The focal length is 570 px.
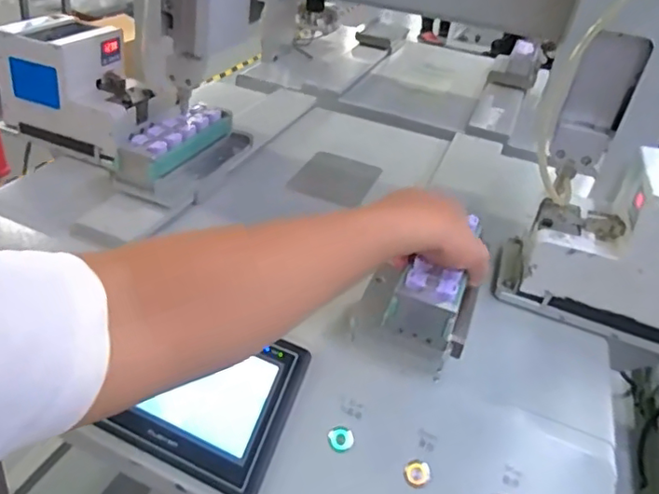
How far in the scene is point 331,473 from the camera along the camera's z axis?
20.29 inches

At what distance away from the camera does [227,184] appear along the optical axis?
0.782 meters

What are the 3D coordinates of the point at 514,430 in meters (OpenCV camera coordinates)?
(0.156, 0.156, 0.519)

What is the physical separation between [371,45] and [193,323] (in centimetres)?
126.2

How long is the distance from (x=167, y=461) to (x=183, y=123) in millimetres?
417

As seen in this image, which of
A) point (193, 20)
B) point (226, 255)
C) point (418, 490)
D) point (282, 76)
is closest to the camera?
point (226, 255)

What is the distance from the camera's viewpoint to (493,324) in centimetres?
61.4

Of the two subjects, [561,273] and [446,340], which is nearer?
[446,340]

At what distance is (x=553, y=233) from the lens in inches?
24.47

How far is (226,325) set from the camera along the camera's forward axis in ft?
1.173

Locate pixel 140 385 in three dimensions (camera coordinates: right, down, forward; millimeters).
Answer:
(-113, 82, 333)

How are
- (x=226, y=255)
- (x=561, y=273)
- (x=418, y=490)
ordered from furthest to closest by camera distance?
(x=561, y=273) → (x=418, y=490) → (x=226, y=255)

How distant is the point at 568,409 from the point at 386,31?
130.8 centimetres

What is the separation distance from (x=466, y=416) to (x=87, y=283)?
366mm

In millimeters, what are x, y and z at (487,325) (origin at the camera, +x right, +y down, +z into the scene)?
(160, 79, 610)

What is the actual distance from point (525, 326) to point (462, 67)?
1.094 metres

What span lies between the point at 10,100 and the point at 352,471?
2.209ft

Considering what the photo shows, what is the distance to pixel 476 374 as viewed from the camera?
1.807ft

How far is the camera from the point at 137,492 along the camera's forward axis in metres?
1.209

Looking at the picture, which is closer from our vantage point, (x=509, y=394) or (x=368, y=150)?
(x=509, y=394)

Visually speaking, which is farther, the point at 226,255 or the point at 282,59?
the point at 282,59

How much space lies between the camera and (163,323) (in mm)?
339

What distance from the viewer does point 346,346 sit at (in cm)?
56.0
